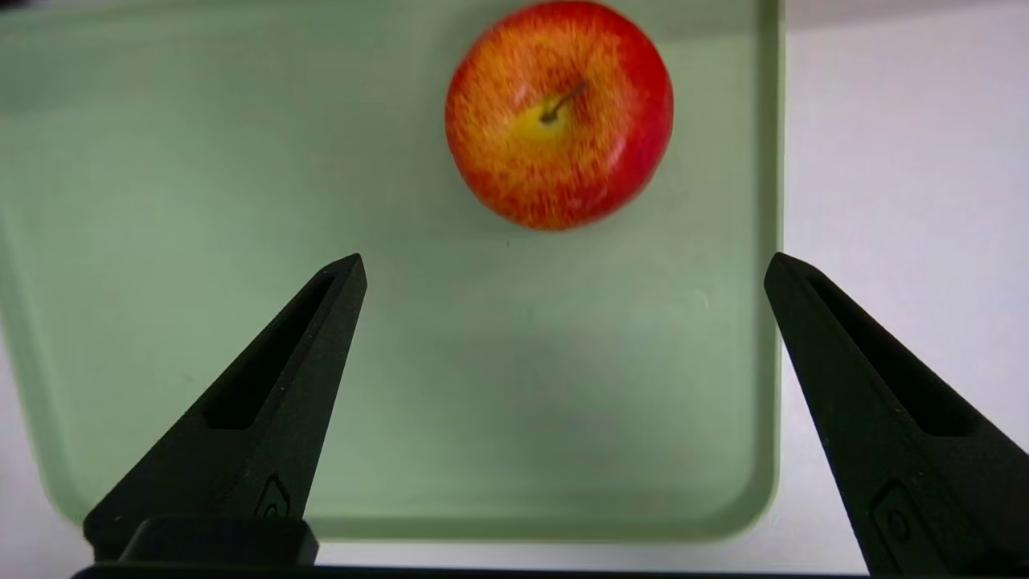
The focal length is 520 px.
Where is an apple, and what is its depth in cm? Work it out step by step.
Pixel: (559, 95)
Edges: (456, 163), (664, 65)
Size in pixels = √((664 - 456)² + (163 - 65)²) = 230 px
True size ≈ 7.2 cm
Depth = focal length · true size / size in pixels = 520 · 7.2 / 230 = 16.3 cm
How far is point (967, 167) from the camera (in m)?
0.21
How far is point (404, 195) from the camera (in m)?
0.24
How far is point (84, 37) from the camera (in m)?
0.24
